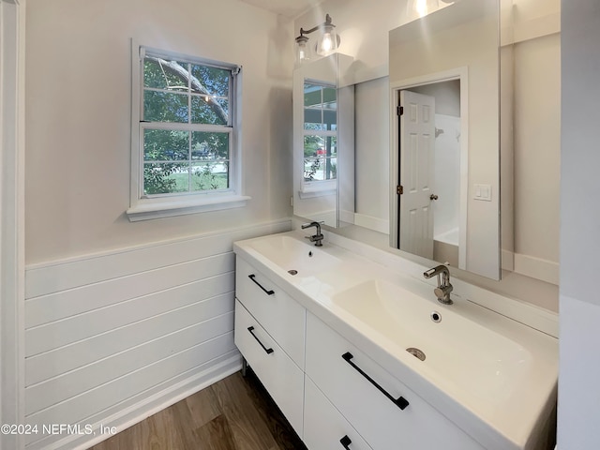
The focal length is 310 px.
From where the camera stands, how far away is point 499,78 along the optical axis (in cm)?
107

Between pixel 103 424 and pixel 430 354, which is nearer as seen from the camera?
pixel 430 354

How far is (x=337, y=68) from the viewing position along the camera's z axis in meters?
1.80

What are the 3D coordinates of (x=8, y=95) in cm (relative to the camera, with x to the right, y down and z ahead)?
(-114, -51, 120)

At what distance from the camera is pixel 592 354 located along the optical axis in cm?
43

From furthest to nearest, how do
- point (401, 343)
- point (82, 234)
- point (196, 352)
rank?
point (196, 352)
point (82, 234)
point (401, 343)

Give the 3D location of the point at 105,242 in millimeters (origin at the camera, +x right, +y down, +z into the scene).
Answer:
(-1016, 91, 1605)

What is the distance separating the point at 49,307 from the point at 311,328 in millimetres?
1257

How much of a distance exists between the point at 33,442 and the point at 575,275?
2188 mm

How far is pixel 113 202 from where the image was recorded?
1604 mm

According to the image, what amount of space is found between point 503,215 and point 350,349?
0.73m

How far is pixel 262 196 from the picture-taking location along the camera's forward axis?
219 centimetres

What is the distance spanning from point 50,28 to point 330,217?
5.40 ft

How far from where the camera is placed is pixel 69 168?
1.47 meters

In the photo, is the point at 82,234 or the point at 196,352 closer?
the point at 82,234

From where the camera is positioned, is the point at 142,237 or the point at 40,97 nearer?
the point at 40,97

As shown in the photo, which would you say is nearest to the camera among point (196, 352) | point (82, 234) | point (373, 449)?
point (373, 449)

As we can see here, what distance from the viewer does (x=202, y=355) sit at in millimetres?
2002

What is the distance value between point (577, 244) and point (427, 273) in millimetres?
802

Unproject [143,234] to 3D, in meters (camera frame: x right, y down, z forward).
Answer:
(-0.88, 0.06, 1.73)

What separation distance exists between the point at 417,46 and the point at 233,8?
4.03 ft

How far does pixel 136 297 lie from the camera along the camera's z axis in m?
1.72

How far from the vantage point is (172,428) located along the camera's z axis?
171 centimetres
